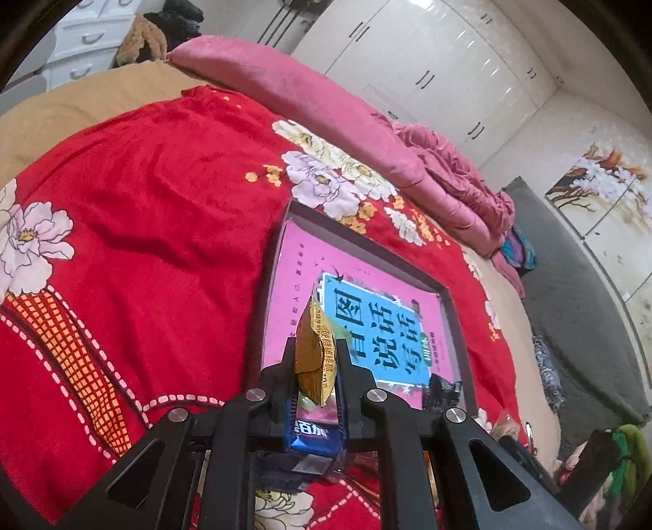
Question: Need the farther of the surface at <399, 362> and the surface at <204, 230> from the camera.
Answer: the surface at <399, 362>

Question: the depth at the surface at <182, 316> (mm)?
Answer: 166mm

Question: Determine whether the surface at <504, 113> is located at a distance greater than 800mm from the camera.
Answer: yes

